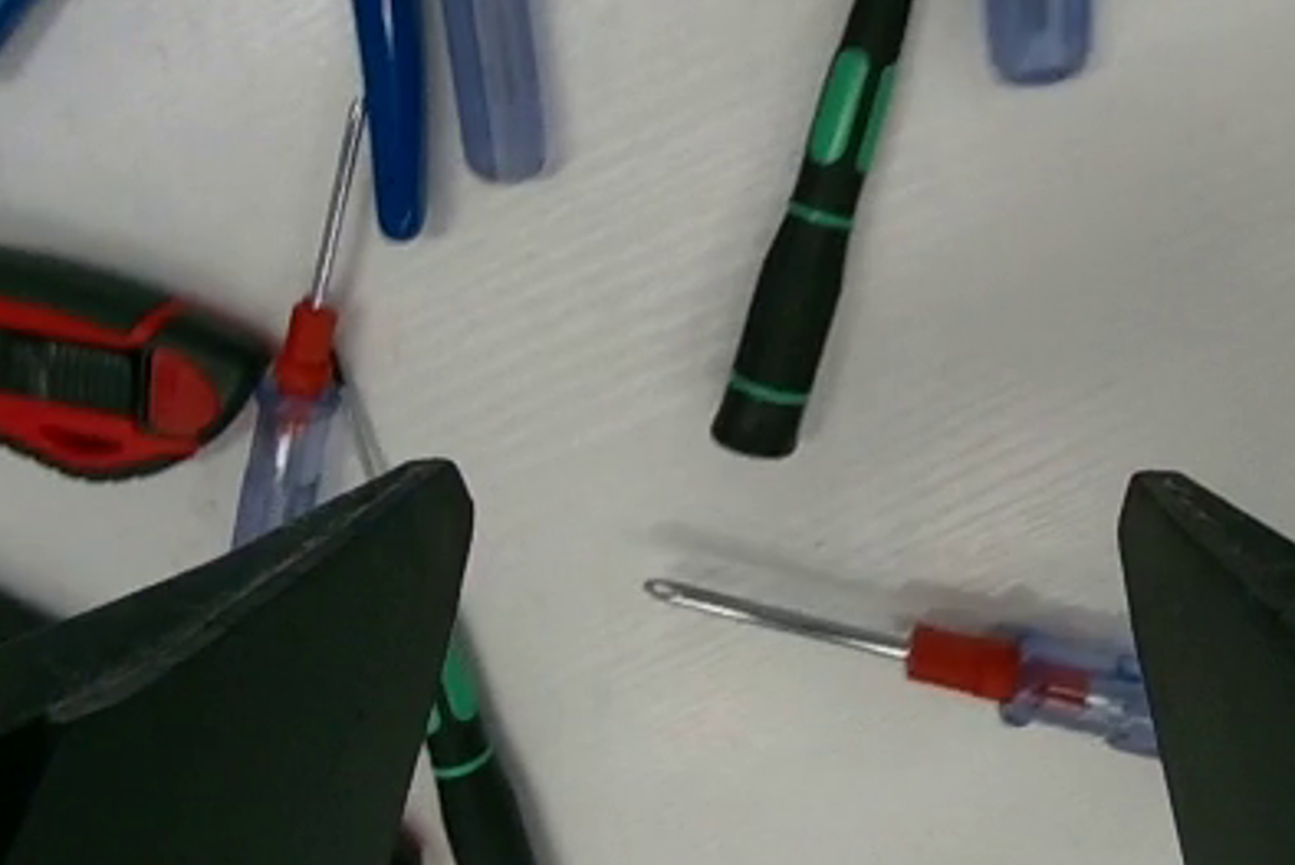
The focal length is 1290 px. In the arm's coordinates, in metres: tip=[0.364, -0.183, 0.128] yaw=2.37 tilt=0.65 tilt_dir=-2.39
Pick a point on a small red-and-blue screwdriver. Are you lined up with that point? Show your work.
Small red-and-blue screwdriver: at (921, 652)
Spot straight below the gripper: (795, 321)
Offset right in the picture ≈ 0.025 m
Offset up in the picture ≈ -0.070 m
Picture right, in the arm's axes = (cos(yaw), sin(yaw)) = (cos(2.37), sin(2.37)) = (-0.717, 0.697)
Picture up, in the arm's axes = (-sin(yaw), cos(yaw)) = (-0.697, -0.717)
Move = offset right × picture right + offset up × picture up = 0.025 × (-0.717, 0.697) + (-0.070) × (-0.697, -0.717) = (0.031, 0.068) m
New position = tip + move = (0.364, -0.183) + (0.031, 0.068) = (0.395, -0.115) m
Length of the move = √(0.031² + 0.068²) = 0.075 m
Lined up (within 0.02 m)? 0.075 ≥ 0.02, so no
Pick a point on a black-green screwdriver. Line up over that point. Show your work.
Black-green screwdriver: at (478, 840)
Spot straight below the gripper: (795, 321)
Offset right in the picture ≈ -0.069 m
Offset up in the picture ≈ -0.116 m
Picture right, in the arm's axes = (cos(yaw), sin(yaw)) = (cos(2.37), sin(2.37)) = (-0.717, 0.697)
Picture up, in the arm's axes = (-sin(yaw), cos(yaw)) = (-0.697, -0.717)
Move = offset right × picture right + offset up × picture up = -0.069 × (-0.717, 0.697) + (-0.116) × (-0.697, -0.717) = (0.130, 0.035) m
New position = tip + move = (0.364, -0.183) + (0.130, 0.035) = (0.494, -0.148) m
Length of the move = √(0.130² + 0.035²) = 0.135 m
Already lined up (within 0.02 m)? 0.135 ≥ 0.02, so no
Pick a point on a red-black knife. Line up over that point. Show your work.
Red-black knife: at (1, 346)
Spot straight below the gripper: (795, 321)
Offset right in the picture ≈ -0.149 m
Offset up in the picture ≈ -0.004 m
Picture right, in the arm's axes = (cos(yaw), sin(yaw)) = (cos(2.37), sin(2.37)) = (-0.717, 0.697)
Picture up, in the arm's axes = (-sin(yaw), cos(yaw)) = (-0.697, -0.717)
Move = offset right × picture right + offset up × picture up = -0.149 × (-0.717, 0.697) + (-0.004) × (-0.697, -0.717) = (0.110, -0.101) m
New position = tip + move = (0.364, -0.183) + (0.110, -0.101) = (0.474, -0.284) m
Length of the move = √(0.110² + (-0.101)²) = 0.149 m
Already lined up (within 0.02 m)? 0.149 ≥ 0.02, so no
